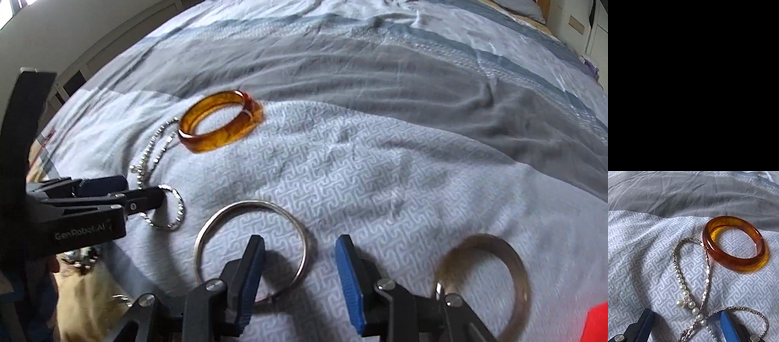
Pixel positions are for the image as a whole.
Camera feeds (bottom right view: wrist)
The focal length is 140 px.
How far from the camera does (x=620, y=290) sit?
0.338 feet

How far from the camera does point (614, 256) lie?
0.396ft

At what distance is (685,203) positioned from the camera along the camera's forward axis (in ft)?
0.602

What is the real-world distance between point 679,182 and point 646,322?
227 millimetres

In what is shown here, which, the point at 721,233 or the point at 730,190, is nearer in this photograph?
the point at 721,233

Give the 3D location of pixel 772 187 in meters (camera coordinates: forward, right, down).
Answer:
(0.288, 0.213, -0.196)

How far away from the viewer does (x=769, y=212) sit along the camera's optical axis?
7.81 inches

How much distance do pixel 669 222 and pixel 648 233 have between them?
0.030m

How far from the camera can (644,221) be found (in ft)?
0.518

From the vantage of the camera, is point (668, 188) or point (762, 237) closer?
point (762, 237)

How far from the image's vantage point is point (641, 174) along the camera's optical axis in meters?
0.242

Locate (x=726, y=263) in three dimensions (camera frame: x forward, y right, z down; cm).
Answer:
(13.0, 3.2, 0.6)

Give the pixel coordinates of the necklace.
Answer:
(697, 294)

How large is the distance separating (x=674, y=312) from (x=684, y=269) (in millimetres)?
40

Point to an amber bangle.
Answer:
(735,247)

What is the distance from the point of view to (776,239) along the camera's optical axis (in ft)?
0.533

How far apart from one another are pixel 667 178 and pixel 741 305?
9.57 inches

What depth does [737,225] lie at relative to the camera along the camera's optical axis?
6.43 inches

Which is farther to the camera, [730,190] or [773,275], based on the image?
[730,190]
